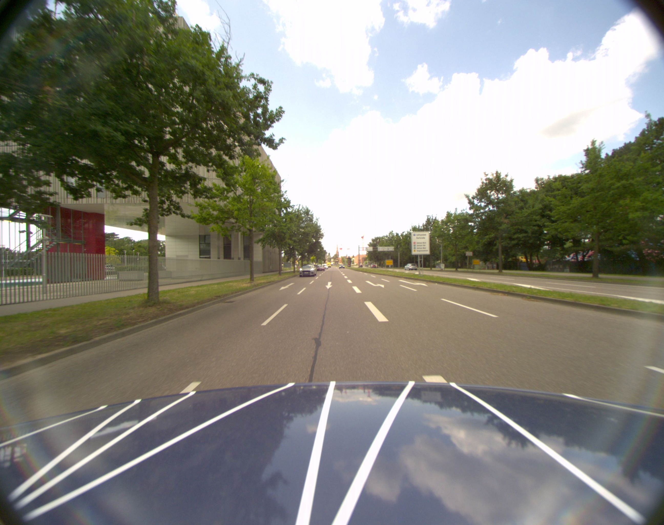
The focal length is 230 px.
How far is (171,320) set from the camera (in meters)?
6.99

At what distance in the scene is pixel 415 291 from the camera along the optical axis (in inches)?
502

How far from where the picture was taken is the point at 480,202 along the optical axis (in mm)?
27701

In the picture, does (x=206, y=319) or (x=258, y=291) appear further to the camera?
(x=258, y=291)

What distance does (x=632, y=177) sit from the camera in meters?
15.2

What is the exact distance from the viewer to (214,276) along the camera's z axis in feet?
82.7

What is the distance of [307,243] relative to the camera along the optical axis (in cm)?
4382

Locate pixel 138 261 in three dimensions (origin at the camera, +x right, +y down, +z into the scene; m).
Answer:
(-12.98, -0.28, 15.54)

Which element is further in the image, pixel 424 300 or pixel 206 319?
pixel 424 300

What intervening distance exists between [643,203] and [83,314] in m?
28.8

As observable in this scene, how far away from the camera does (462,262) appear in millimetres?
57687

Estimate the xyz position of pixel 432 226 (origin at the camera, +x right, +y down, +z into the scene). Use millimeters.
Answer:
(19571, -7656, 46105)

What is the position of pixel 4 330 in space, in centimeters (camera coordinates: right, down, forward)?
(-864, 171, 612)

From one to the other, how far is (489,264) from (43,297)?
200 ft

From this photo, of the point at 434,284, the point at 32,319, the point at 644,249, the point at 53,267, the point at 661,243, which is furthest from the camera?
the point at 661,243

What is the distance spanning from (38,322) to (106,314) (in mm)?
1508

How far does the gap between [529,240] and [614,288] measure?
24063 millimetres

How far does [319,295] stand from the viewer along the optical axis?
12.1 meters

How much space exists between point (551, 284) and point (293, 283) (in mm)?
18431

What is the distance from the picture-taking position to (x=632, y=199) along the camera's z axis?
1598 cm

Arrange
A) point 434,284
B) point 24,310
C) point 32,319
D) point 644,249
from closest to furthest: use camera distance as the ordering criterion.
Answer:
1. point 32,319
2. point 24,310
3. point 434,284
4. point 644,249

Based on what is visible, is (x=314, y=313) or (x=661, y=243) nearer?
(x=314, y=313)

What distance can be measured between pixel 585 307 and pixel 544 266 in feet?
128
